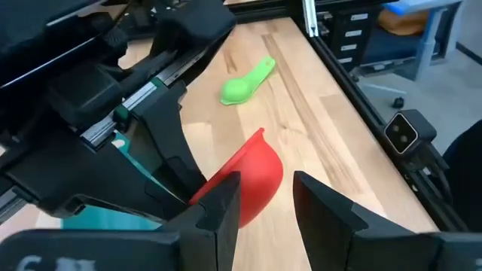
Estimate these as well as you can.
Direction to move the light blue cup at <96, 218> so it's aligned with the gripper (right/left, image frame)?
right
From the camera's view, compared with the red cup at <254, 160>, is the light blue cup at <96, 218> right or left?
left
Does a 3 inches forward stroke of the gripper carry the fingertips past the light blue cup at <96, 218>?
no
